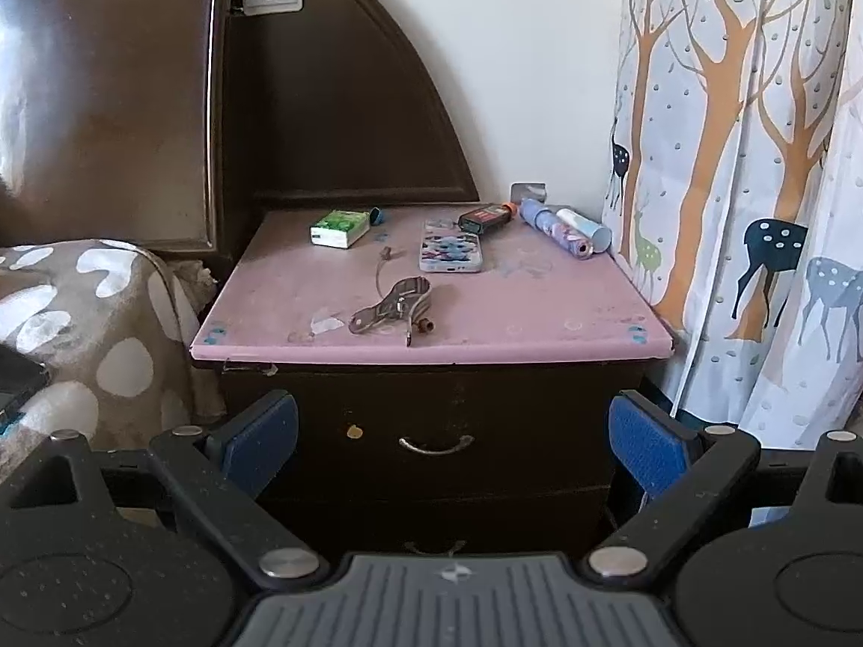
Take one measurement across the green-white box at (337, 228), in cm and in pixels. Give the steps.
Physical span ≈ 7.5 cm
Endpoints: (311, 228), (367, 230)
Span in pixels = √((367 - 311)² + (230 - 228)²) = 56 px
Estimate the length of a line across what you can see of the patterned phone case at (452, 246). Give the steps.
Physical span ≈ 7.5 cm
Endpoints: (420, 246), (480, 246)
Span in pixels = 480 - 420 = 60 px
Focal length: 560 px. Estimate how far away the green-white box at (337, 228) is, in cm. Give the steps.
Depth = focal length × physical span / span in pixels = 560 × 7.5 / 56 = 75.0 cm
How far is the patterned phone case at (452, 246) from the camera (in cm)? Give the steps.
Depth = focal length × physical span / span in pixels = 560 × 7.5 / 60 = 70.0 cm
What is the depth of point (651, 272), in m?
0.59
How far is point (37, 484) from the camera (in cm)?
6.9
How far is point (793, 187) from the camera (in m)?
0.44
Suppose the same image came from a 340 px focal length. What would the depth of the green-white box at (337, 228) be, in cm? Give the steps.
Depth = focal length × physical span / span in pixels = 340 × 7.5 / 56 = 45.5 cm
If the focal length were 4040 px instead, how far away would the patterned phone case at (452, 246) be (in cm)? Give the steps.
Depth = focal length × physical span / span in pixels = 4040 × 7.5 / 60 = 505.0 cm
